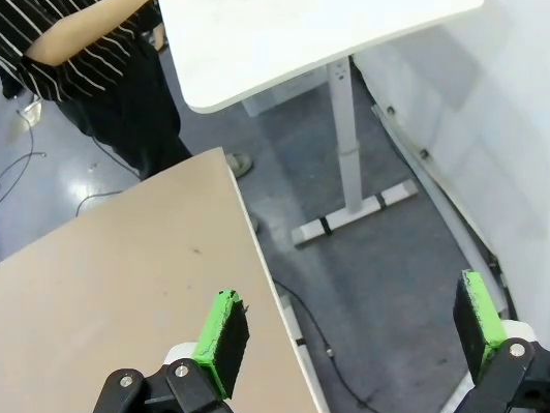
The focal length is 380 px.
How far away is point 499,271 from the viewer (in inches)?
39.57

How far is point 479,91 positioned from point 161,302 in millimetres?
747

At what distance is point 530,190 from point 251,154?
41.07 inches

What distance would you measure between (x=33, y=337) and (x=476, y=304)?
22.58 inches

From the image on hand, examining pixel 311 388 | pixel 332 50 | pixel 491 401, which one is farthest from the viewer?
pixel 332 50

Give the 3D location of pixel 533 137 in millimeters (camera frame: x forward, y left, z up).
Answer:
(596, -496, 133)

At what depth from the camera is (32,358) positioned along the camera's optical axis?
440mm

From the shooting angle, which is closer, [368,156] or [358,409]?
[358,409]

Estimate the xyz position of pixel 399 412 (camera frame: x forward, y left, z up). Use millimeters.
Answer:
(950, -362, -602)

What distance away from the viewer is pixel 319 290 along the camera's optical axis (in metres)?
1.17

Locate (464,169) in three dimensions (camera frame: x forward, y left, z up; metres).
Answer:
(0.957, -0.527, 0.104)

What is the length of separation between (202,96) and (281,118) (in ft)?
3.48

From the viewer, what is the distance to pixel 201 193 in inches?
20.61

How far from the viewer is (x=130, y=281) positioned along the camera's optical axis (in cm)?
47.4

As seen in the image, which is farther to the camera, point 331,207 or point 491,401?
point 331,207

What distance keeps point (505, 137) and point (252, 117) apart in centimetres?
108.8

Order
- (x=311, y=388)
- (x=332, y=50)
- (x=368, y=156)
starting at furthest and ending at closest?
1. (x=368, y=156)
2. (x=332, y=50)
3. (x=311, y=388)

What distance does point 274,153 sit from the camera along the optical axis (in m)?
1.46

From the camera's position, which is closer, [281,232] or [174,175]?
[174,175]

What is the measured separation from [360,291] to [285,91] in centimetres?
87.4

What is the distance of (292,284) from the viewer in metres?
1.20

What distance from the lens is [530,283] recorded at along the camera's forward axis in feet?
2.71

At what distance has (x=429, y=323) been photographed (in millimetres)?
1052
